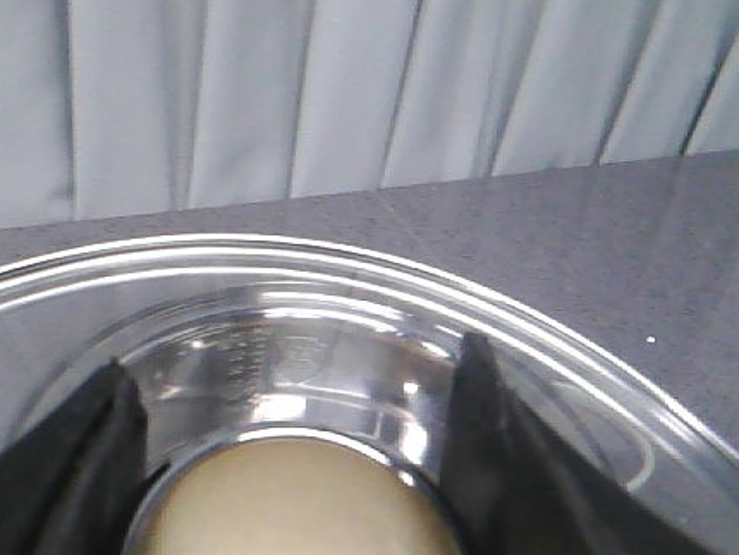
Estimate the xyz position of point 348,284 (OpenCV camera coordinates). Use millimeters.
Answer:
(-5, 2, 195)

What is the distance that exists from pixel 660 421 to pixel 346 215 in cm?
58.5

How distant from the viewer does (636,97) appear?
877 mm

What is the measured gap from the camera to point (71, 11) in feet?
1.867

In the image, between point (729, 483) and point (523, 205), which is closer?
point (729, 483)

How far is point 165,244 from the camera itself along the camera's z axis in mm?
206

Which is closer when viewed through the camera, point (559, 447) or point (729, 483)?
point (559, 447)

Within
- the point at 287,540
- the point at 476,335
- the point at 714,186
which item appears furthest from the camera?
the point at 714,186

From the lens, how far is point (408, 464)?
109 millimetres

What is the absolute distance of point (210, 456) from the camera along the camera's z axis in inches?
4.14

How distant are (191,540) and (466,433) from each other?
0.134 feet

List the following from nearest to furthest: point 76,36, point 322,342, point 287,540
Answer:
point 287,540 < point 322,342 < point 76,36

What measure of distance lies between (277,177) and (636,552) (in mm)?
689

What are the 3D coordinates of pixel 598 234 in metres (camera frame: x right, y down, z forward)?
(0.208, -0.040, 0.783)

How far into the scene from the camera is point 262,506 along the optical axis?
0.332 feet

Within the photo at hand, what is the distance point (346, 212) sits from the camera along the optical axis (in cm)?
75.6

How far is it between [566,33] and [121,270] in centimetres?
67.3

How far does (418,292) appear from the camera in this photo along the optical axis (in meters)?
0.195

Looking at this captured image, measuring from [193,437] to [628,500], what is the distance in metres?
0.122

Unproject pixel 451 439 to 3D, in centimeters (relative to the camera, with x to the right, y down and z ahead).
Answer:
(1.2, 2.3, 12.5)

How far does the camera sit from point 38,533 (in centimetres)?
8.1

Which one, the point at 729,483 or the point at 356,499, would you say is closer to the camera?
the point at 356,499

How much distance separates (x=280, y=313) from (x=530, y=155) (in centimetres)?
70.4
